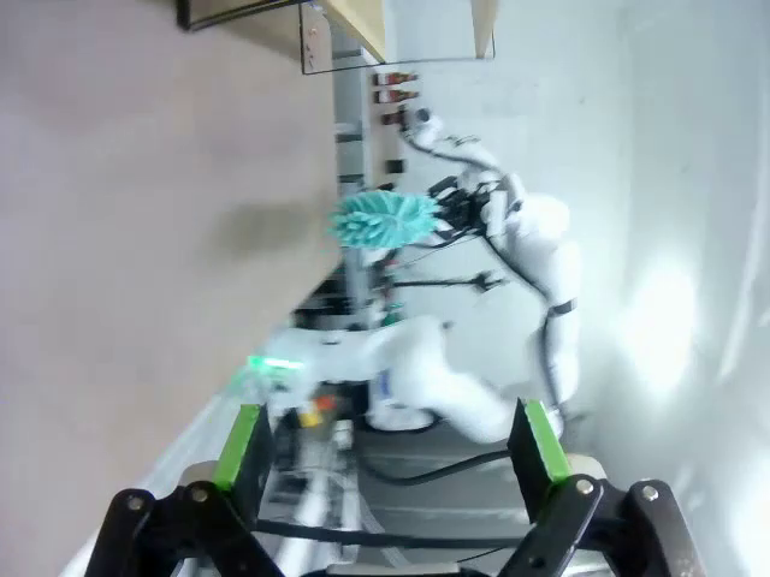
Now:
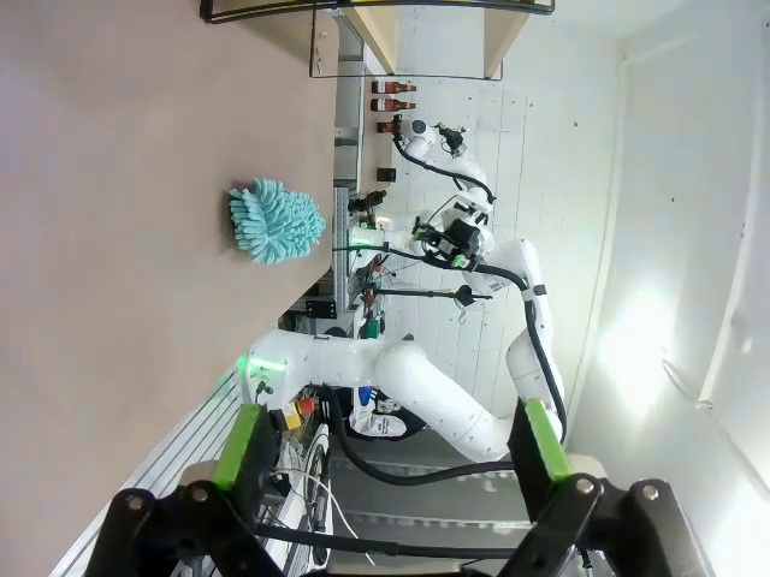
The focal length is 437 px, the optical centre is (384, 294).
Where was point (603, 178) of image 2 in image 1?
[613, 157]
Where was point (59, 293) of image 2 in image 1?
[57, 307]
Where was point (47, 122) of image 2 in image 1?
[32, 144]
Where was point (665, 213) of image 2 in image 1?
[678, 188]
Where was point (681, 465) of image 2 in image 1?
[706, 443]
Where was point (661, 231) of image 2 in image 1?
[674, 207]
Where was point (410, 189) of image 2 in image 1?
[421, 179]
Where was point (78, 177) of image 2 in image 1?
[68, 194]
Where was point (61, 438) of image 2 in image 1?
[67, 445]
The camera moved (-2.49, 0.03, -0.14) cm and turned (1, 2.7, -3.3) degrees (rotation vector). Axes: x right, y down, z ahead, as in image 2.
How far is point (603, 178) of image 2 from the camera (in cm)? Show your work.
In image 1: (613, 157)
Lens distortion: too large to triangulate
Depth ≈ 306.9 cm
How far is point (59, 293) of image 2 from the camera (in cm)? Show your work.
In image 1: (57, 307)
Lens distortion: too large to triangulate
Depth ≈ 25.2 cm
